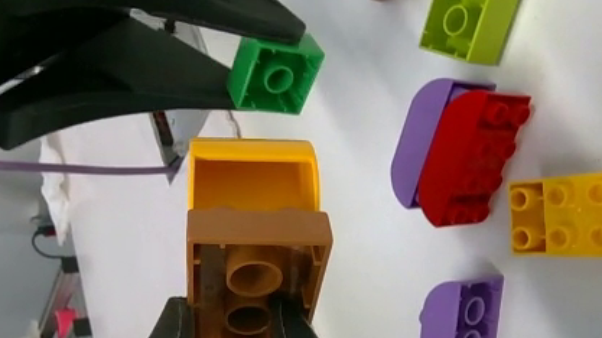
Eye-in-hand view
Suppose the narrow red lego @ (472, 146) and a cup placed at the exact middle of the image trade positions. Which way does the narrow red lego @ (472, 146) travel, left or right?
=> Left.
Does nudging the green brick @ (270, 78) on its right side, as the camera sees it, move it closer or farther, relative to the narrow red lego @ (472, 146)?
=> Farther.
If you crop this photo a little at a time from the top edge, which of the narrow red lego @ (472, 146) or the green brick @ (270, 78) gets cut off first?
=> The green brick.
